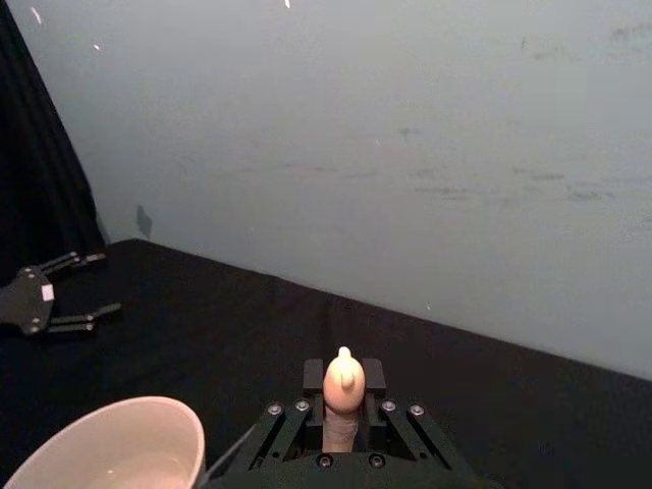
From the viewpoint of this photo, pixel column 39, row 305 is 35.9 cm away.
Of the two, pixel column 620, row 192 and pixel column 245, row 230, the one nearest the camera is pixel column 620, row 192.
Ranking pixel column 78, row 367 and pixel column 629, row 225 by depth, the farther comes out as pixel column 78, row 367.
Pixel column 206, row 124 appears at a camera distance of 58.2 cm.
Pixel column 45, row 182 sits 85.9 cm from the camera.
